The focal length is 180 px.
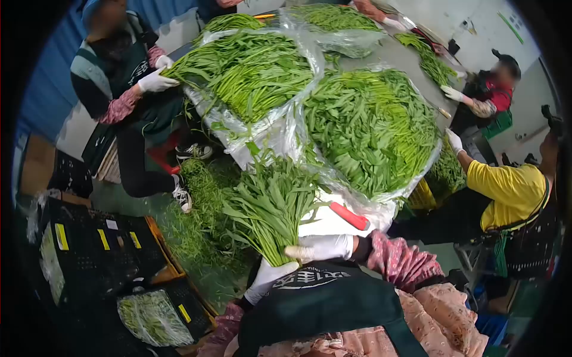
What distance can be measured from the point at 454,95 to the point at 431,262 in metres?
1.06

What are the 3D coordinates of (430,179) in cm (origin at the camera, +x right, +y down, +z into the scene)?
(83.1, 0.2, 86.7)

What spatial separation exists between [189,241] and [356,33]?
5.154ft

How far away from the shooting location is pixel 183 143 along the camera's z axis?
2.898 ft

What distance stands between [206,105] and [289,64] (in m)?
0.33

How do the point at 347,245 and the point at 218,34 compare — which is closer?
the point at 347,245

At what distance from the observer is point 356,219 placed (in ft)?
1.62

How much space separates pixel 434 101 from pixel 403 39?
0.54m

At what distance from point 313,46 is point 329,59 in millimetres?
179

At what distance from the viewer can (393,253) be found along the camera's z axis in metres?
0.30

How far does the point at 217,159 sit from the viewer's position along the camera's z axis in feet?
3.51

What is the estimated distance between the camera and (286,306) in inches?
8.87

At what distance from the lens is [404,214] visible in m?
1.06

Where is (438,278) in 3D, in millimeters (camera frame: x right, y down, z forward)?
(274, 186, 217)

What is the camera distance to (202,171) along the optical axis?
3.390 feet

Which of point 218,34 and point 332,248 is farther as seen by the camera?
point 218,34

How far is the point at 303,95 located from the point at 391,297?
55.3 cm

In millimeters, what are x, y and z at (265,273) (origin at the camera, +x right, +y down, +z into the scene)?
(-53, 191, 331)

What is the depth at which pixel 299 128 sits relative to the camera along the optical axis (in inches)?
21.13

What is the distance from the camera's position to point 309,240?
0.33m
